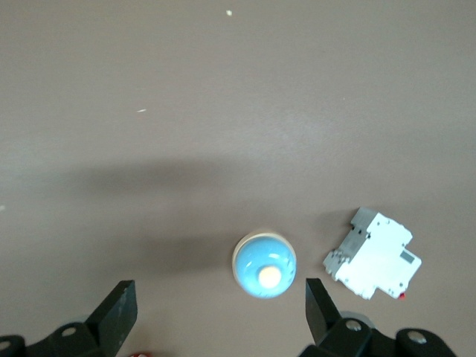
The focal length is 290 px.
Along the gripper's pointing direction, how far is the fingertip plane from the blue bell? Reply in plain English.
9.4 centimetres ahead.
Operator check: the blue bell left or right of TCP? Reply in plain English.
Right for the blue bell.
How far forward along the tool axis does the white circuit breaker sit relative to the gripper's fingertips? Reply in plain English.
That'd be 10.4 centimetres.
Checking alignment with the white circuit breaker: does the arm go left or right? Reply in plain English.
Right, I think.
